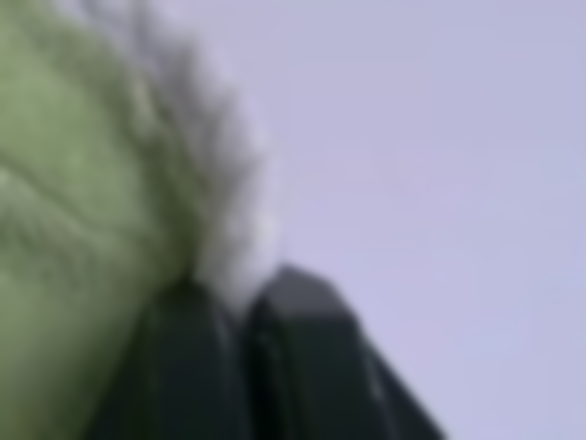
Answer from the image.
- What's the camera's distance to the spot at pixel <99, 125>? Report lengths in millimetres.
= 95
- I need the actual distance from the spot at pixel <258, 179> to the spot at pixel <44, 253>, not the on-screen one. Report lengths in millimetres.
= 27
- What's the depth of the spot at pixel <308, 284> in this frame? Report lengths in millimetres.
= 79
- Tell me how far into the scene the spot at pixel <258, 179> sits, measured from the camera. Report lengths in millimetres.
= 85
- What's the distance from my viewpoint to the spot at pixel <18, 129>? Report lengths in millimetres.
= 91
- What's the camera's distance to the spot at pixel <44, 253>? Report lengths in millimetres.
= 93
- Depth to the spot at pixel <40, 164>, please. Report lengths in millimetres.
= 92
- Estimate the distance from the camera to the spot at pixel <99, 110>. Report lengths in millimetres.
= 95
